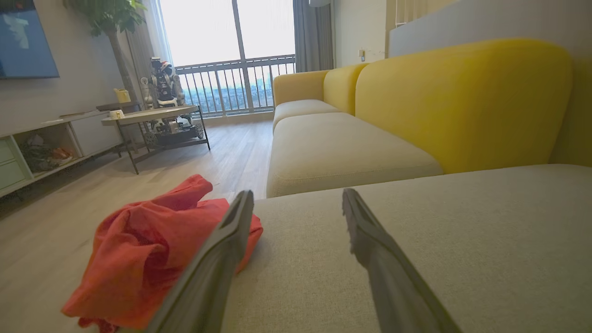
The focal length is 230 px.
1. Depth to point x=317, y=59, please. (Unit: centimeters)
approx. 344.9 centimeters
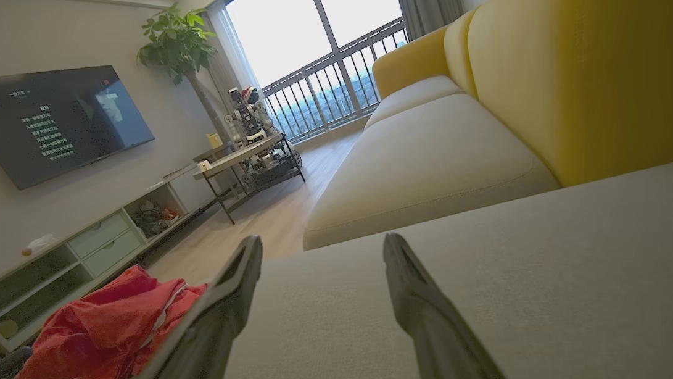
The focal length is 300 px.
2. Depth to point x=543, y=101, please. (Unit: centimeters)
approx. 60.3 centimeters
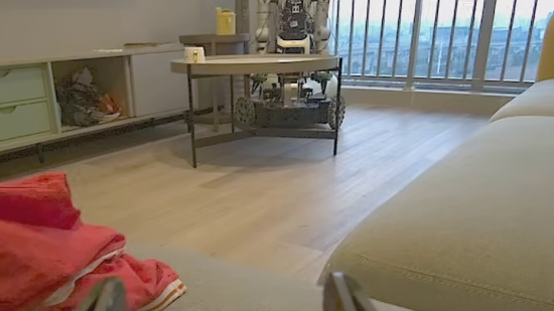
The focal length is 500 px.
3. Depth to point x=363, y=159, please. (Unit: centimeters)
approx. 244.7 centimeters
